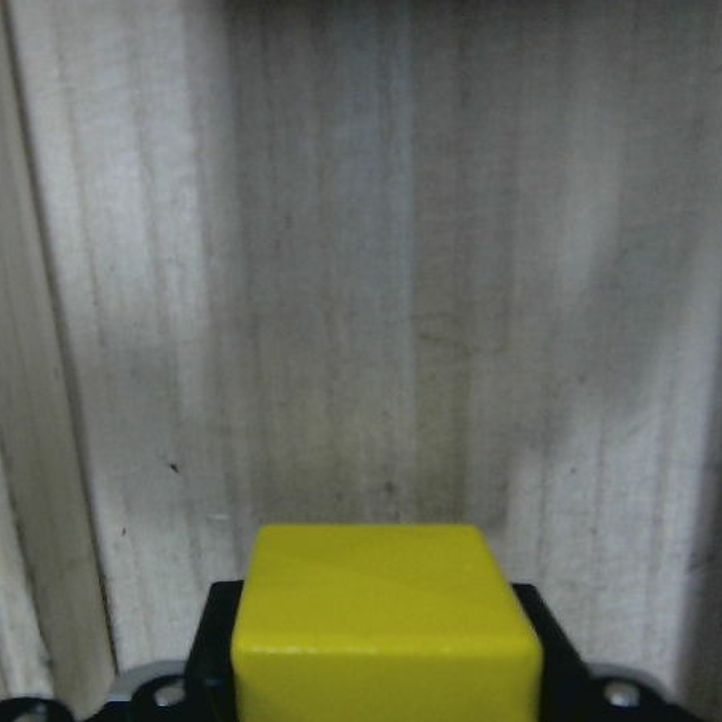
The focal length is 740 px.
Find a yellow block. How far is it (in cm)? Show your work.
Position in the image: (385, 647)
Edge pixels: (232, 646), (539, 646)
Size in the image = 539 − 232 = 307 px
True size ≈ 4.7 cm
Depth = focal length × true size ÷ size in the image = 740 × 4.7 ÷ 307 = 11.3 cm
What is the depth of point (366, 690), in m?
0.11
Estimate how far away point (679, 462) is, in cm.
17.7
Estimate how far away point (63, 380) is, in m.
0.17
